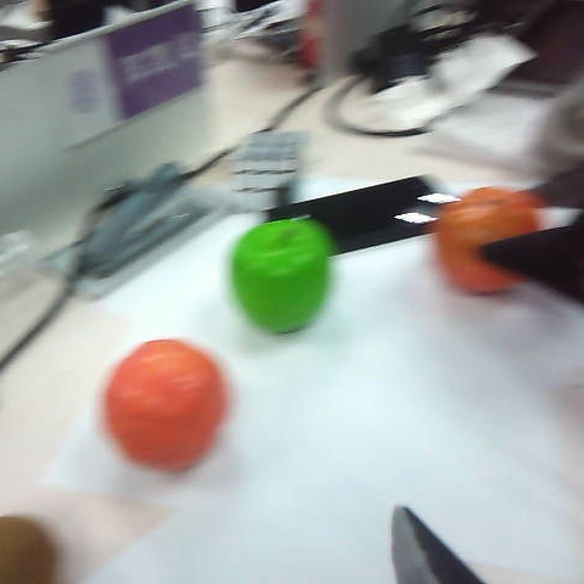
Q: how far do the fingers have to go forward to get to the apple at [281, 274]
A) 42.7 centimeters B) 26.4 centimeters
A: B) 26.4 centimeters
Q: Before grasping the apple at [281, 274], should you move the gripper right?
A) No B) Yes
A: B) Yes
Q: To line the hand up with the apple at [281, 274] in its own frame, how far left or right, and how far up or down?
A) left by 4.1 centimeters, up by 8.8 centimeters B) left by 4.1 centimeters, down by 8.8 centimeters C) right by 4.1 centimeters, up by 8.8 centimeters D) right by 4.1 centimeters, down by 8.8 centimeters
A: D) right by 4.1 centimeters, down by 8.8 centimeters
